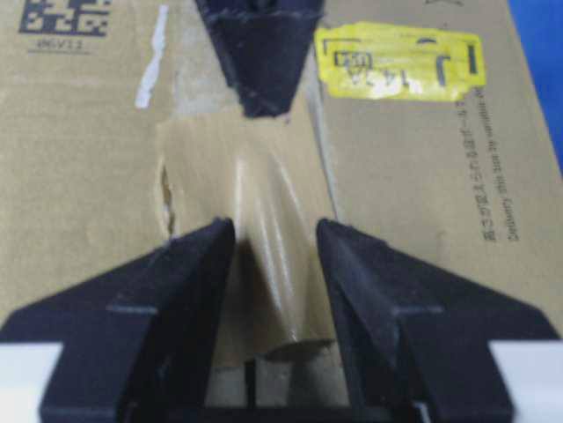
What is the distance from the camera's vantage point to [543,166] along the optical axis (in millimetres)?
198

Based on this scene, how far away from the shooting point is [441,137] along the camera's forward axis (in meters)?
0.198

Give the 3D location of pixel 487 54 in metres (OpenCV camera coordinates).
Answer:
(0.080, -0.062, 0.216)

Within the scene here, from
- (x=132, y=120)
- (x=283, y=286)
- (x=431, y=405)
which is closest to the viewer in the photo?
(x=431, y=405)

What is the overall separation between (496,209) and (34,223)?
0.146 metres

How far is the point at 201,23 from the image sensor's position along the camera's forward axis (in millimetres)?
195

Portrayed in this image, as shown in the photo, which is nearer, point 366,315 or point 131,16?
point 366,315

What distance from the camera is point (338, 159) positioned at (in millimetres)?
186

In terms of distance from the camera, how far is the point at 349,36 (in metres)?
0.206

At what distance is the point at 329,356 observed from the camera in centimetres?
16.5

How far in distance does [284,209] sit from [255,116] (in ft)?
0.113

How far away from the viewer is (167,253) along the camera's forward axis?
13.0 centimetres

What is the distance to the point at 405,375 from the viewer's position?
0.287ft

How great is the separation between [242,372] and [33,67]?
12.3 centimetres

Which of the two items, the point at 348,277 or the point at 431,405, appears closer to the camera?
the point at 431,405

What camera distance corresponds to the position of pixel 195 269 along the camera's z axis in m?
0.115

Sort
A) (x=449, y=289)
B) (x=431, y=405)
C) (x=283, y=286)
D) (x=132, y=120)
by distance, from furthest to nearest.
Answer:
1. (x=132, y=120)
2. (x=283, y=286)
3. (x=449, y=289)
4. (x=431, y=405)

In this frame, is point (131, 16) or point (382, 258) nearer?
point (382, 258)

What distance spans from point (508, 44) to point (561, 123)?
0.451 ft

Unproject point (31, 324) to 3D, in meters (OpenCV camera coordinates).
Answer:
(-0.040, 0.017, 0.093)

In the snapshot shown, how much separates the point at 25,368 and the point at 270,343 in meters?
0.083

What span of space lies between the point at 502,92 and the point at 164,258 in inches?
5.79

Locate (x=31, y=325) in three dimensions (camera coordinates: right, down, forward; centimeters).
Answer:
(-4.0, 1.7, 9.3)
